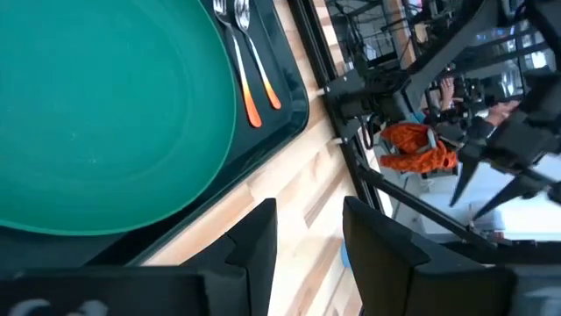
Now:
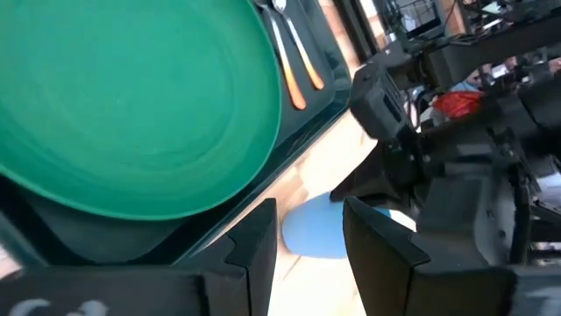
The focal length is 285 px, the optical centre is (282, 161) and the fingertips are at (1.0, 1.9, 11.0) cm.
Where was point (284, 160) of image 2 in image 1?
[237, 175]
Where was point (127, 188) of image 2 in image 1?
[60, 200]
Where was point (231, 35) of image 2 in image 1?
[190, 49]
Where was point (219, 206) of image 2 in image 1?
[165, 219]
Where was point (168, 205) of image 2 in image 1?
[108, 220]
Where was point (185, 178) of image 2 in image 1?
[128, 190]
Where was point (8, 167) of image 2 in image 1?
out of view
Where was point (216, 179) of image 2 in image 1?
[164, 191]
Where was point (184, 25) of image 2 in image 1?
[140, 33]
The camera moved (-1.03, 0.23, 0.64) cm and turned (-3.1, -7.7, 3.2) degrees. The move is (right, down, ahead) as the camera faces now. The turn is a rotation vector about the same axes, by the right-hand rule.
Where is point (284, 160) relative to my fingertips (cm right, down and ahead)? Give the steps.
In image 1: (237, 175)
Lens distortion: small
With the camera's turn undone = (237, 175) rotated by (3.1, 7.7, -3.2) degrees = (276, 161)
Disparity in x = 276 - 284 = -8 px, too small to triangulate
Estimated depth: about 33.6 cm
Right of the camera = (x - centre x) * depth / focal length = (284 - 282) * 33.6 / 285 = 0.2 cm
Down from the camera = (y - centre y) * depth / focal length = (160 - 161) * 33.6 / 285 = -0.1 cm
Offset = (right, down, depth) - fingertips = (0.2, -0.1, 33.6) - (1.0, 1.9, 11.0) = (-0.8, -2.0, 22.6) cm
Between the fingers? no
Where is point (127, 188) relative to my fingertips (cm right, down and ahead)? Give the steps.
In image 1: (60, 200)
Lens distortion: small
With the camera's turn undone = (60, 200) rotated by (3.1, 7.7, -3.2) degrees = (119, 192)
Disparity in x = 119 - 127 = -8 px, too small to triangulate
Estimated depth: about 21.0 cm
Right of the camera: about -11.6 cm
Down from the camera: about 2.0 cm
Offset = (right, down, depth) - fingertips = (-11.6, 2.0, 21.0) - (1.0, 1.9, 11.0) = (-12.6, 0.1, 10.0) cm
Between the fingers? no
